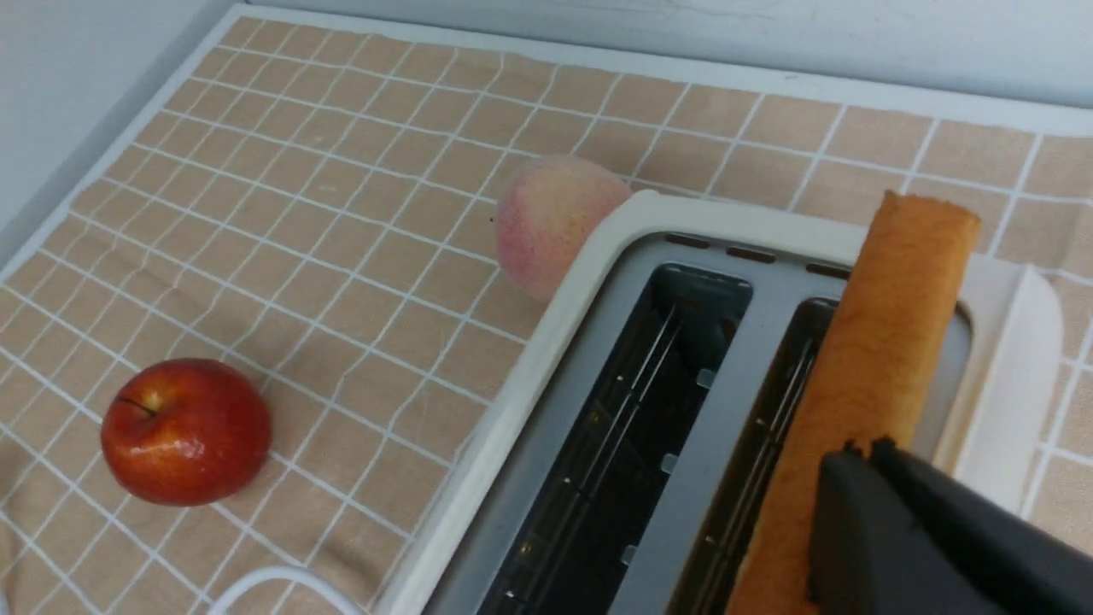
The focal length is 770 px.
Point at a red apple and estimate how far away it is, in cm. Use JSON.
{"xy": [188, 434], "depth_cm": 39.8}
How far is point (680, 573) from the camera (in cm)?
16.7
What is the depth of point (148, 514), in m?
0.47
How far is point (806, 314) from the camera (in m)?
0.19
